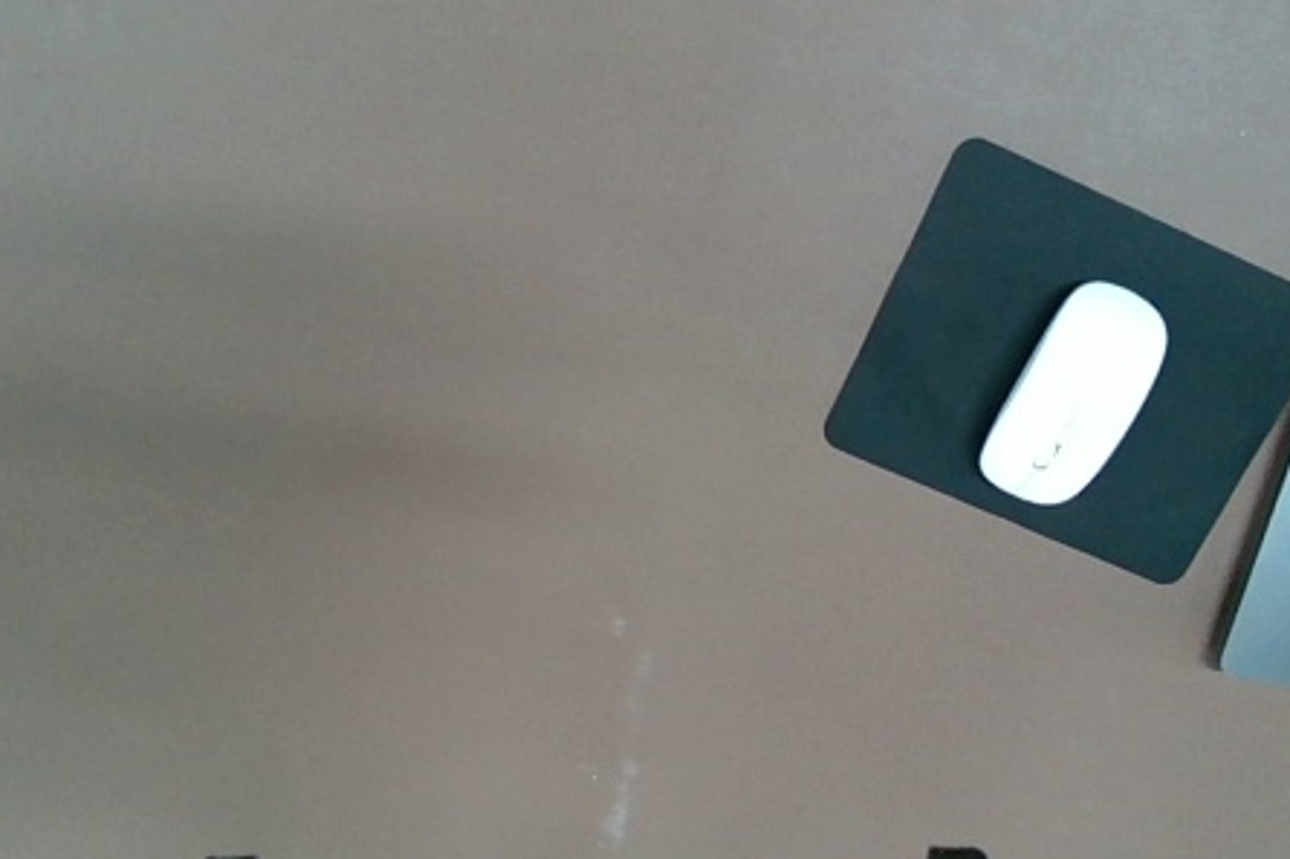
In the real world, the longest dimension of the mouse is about 11.3 centimeters.
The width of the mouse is 5.8 centimeters.
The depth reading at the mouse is 52.8 centimeters.
